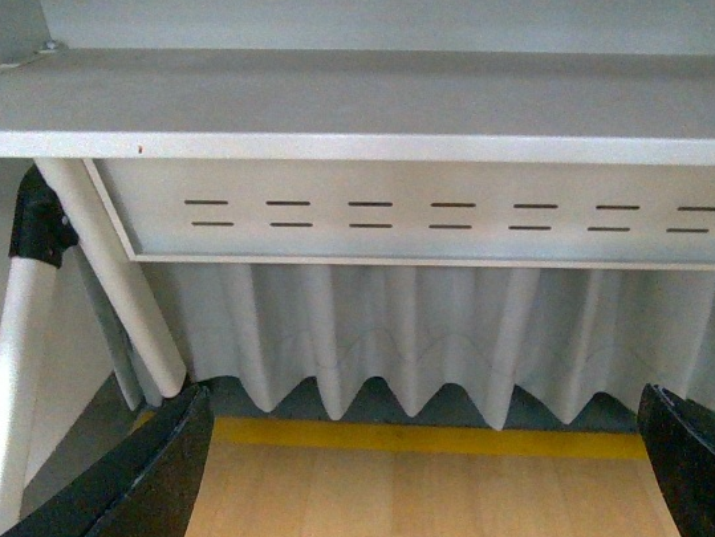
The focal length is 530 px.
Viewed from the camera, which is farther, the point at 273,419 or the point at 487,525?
the point at 273,419

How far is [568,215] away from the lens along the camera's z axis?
0.528 metres

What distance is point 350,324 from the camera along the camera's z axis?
73.3 cm

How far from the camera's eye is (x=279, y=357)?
0.780 m

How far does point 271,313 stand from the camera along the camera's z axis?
73.8cm

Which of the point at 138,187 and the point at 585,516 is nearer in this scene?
the point at 138,187

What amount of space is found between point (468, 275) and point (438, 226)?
0.619 ft

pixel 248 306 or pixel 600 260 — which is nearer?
pixel 600 260

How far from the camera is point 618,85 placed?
45.9cm

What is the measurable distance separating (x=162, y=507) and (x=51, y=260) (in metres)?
0.512

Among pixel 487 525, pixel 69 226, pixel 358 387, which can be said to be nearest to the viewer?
pixel 69 226

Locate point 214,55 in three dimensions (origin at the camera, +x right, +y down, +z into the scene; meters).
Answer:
(-0.141, -0.211, 0.528)

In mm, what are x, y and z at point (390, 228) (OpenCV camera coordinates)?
(35, -41, 549)

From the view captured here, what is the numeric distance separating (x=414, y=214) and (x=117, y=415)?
0.533 meters

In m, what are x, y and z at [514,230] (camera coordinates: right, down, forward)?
(0.161, -0.039, 0.542)

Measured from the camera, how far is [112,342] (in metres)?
0.733

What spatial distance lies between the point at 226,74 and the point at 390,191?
0.607 ft

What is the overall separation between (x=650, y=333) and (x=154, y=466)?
2.476 feet

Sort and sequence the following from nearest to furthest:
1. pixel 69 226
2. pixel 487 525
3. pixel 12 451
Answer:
pixel 12 451 < pixel 69 226 < pixel 487 525

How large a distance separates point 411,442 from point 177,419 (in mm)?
740

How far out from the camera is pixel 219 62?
50.9 centimetres

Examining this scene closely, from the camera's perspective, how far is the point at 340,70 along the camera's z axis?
1.602 ft

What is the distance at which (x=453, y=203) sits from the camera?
521 mm
